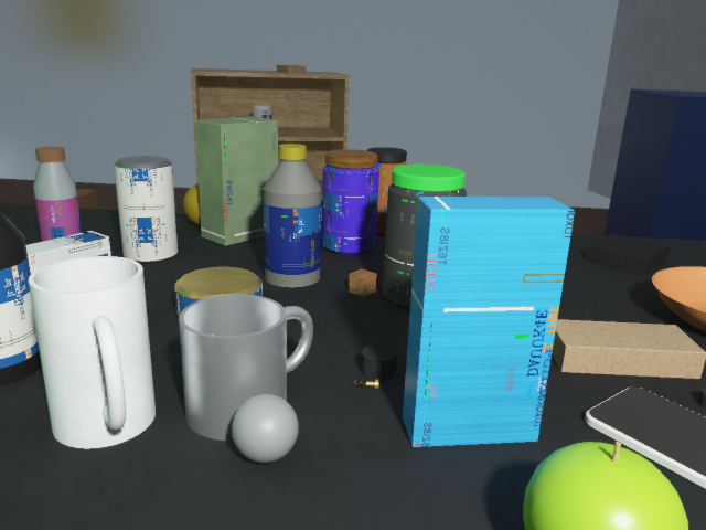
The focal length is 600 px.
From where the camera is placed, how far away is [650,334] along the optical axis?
532 millimetres

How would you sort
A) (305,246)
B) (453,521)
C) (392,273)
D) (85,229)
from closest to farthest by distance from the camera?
(453,521) < (392,273) < (305,246) < (85,229)

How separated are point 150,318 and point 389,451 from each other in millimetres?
298

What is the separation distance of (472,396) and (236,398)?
157mm

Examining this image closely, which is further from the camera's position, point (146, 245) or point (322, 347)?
point (146, 245)

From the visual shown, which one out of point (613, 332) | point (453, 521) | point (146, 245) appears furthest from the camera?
point (146, 245)

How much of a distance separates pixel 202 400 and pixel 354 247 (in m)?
0.41

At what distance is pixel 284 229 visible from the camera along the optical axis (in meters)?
0.65

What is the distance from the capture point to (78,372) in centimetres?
37.7

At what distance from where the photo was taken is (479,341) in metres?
0.39

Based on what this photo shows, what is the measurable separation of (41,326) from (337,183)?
44.4cm

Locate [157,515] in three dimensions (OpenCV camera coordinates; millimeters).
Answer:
(-112, 143, 342)

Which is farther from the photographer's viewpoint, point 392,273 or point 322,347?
point 392,273

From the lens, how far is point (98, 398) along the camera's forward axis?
385mm

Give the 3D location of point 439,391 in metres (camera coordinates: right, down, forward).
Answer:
(0.057, 0.083, 0.395)

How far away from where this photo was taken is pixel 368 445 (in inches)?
16.10

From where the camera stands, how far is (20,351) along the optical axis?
0.47 metres

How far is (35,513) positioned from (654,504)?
326 mm

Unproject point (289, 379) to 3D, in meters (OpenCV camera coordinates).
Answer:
(-0.052, 0.093, 0.488)

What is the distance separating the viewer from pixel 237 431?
0.37 meters

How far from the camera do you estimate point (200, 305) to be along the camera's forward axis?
17.13 inches

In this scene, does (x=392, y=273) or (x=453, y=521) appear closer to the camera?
(x=453, y=521)

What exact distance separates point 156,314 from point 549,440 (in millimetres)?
385
